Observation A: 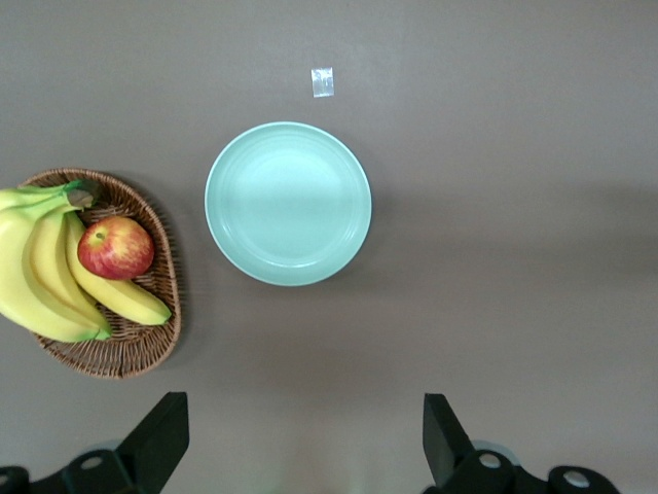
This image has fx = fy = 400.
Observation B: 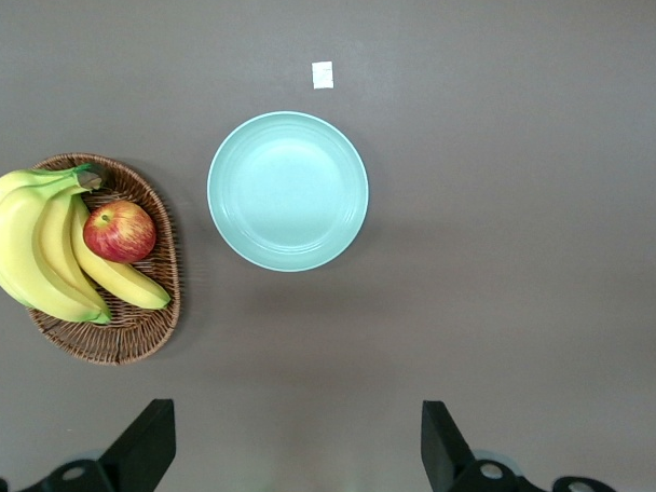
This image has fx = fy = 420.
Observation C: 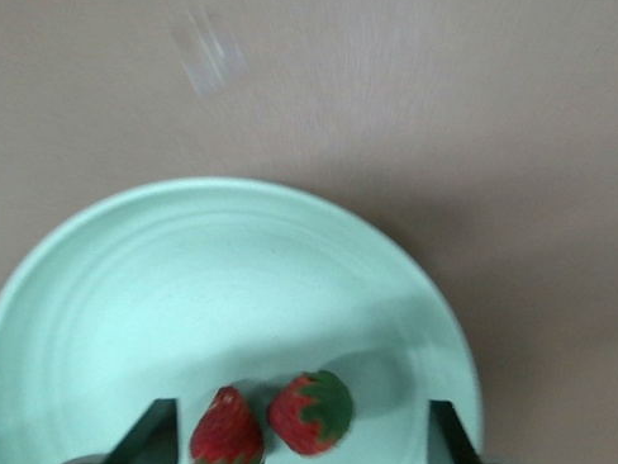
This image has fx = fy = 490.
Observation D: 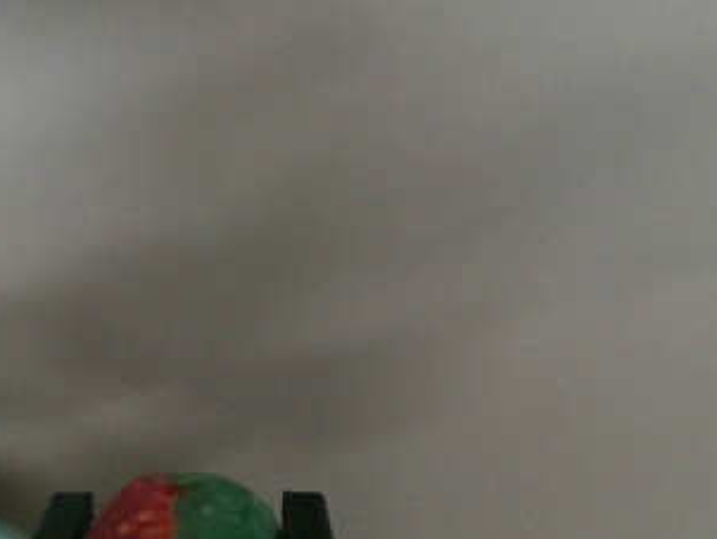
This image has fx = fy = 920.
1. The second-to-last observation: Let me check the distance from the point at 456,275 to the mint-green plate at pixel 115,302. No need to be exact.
approx. 14 cm
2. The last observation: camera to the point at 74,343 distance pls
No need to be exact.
approx. 21 cm
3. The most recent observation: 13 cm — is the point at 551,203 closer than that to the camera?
no
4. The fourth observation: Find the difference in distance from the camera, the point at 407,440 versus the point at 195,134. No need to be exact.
approx. 4 cm
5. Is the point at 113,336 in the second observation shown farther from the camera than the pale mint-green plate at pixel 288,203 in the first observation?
yes
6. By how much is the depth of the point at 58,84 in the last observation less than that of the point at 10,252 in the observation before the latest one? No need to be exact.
3 cm
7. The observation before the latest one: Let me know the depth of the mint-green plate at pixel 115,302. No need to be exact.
approx. 21 cm
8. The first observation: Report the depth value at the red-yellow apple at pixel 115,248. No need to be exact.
approx. 43 cm
